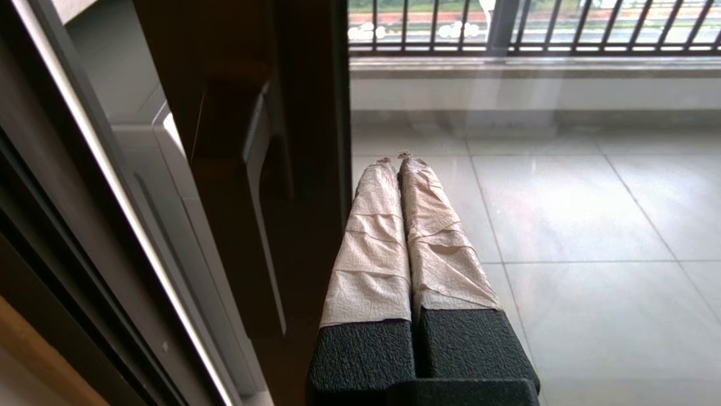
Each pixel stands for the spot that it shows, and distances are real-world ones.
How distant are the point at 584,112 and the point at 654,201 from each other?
0.595 m

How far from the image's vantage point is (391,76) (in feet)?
7.027

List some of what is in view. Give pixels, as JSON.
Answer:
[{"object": "handle", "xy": [239, 208]}]

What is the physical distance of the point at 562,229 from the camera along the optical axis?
1.656m

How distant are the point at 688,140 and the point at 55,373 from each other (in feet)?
8.151

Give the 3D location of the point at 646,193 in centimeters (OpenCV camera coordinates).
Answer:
(120.3, -3.9, 179.0)

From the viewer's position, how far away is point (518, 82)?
2083 millimetres

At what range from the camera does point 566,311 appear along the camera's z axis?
1389 mm

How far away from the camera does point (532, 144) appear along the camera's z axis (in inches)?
79.13

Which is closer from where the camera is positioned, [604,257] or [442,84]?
[604,257]

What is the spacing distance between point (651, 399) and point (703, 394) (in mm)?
160

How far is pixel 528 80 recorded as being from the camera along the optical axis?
207.1 centimetres

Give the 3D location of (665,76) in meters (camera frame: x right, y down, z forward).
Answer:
(1.450, -0.603, 2.018)

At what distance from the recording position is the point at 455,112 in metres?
2.205

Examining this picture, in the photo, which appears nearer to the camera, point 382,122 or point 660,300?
point 660,300

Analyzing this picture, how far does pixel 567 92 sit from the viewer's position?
2.096 metres

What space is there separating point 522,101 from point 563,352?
1.282 metres
